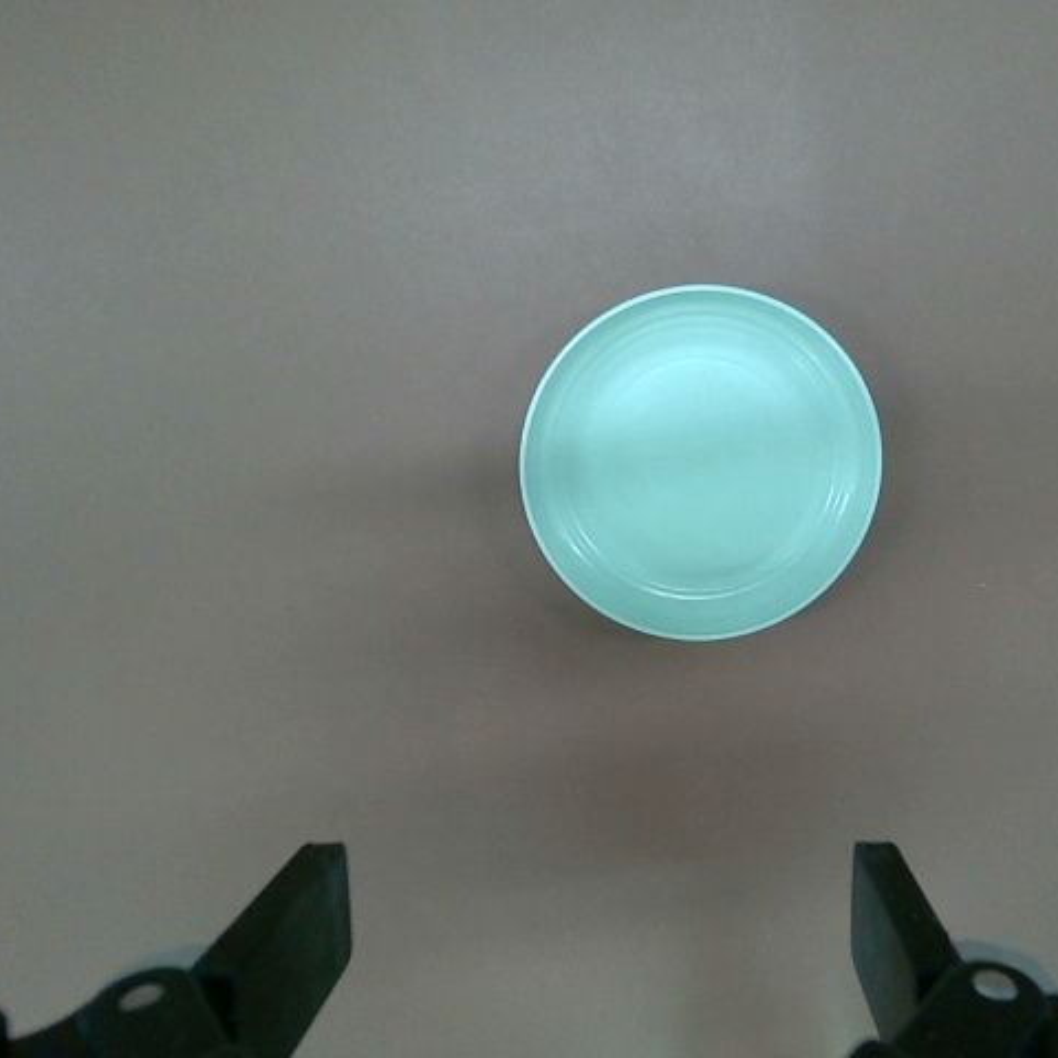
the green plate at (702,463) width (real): 19.7 cm
